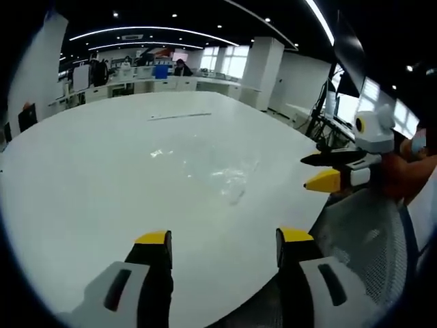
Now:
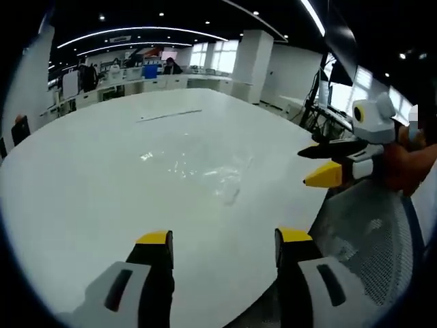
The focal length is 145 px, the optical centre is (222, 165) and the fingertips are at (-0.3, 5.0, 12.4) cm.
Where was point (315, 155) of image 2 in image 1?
[317, 163]
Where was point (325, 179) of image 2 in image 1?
[324, 184]
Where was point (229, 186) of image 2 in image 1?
[235, 187]
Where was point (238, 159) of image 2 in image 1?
[245, 163]
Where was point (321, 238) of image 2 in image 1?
[320, 242]
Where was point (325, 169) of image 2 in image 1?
[324, 175]
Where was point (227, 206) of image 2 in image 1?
[232, 206]
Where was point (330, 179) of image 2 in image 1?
[328, 184]
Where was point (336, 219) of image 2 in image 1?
[334, 224]
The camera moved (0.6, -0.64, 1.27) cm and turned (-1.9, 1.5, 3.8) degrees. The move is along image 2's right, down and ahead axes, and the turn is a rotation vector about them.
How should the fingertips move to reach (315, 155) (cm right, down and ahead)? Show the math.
Match in image 1: (317, 163)
Lens distortion: too large to triangulate
Depth by eye ~ 23.4 cm
Right of the camera ~ 17.8 cm
Down from the camera ~ -2.0 cm
Offset = (right, down, depth) - fingertips = (17.8, -2.0, 23.4) - (-0.3, 5.0, 12.4) = (18.1, -7.0, 11.0) cm
Between the fingers? no
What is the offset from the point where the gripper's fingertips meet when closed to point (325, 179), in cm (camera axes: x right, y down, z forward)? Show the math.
Match in image 1: (324, 184)
Lens distortion: too large to triangulate
Depth by eye ~ 14.1 cm
Right of the camera ~ 12.4 cm
Down from the camera ~ 1.6 cm
Offset = (right, down, depth) - fingertips = (12.4, 1.6, 14.1) - (-0.3, 5.0, 12.4) = (12.7, -3.4, 1.7) cm
Between the fingers? no
